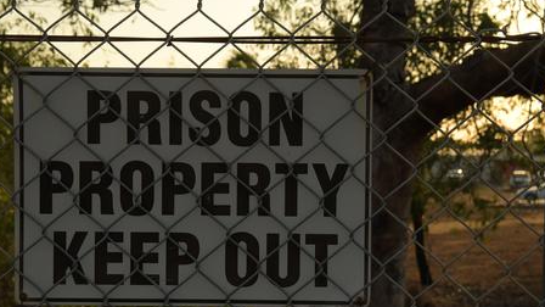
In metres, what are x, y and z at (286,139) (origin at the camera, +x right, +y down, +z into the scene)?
(0.03, -0.03, 2.14)

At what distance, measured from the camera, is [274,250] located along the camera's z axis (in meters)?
2.14

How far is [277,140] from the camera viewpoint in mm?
2144

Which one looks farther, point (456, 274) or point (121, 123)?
point (456, 274)

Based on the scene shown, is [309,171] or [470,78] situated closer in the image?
[309,171]

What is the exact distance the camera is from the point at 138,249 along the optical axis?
212 cm

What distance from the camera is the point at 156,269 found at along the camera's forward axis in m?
2.13

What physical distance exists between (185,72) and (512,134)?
0.84 metres

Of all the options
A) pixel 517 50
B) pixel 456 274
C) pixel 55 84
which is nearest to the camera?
pixel 55 84

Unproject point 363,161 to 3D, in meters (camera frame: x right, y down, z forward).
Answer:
(0.22, 0.02, 2.15)

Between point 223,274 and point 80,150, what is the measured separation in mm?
448

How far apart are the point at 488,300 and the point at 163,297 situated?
57.4 feet

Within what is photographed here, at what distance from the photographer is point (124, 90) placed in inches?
82.8

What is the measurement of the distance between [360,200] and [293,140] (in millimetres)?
216

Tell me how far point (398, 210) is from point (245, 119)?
643 centimetres

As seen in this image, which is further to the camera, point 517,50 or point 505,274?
point 517,50

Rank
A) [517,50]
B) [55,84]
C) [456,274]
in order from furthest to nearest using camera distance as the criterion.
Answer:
[456,274] → [517,50] → [55,84]

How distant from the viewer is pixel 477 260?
2659 centimetres

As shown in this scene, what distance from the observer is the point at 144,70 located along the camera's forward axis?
6.85 ft

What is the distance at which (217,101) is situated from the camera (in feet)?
6.96

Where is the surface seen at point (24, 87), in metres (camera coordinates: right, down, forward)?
(-0.58, -0.15, 2.09)

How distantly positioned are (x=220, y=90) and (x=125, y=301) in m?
0.55

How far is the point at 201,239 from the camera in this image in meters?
2.14
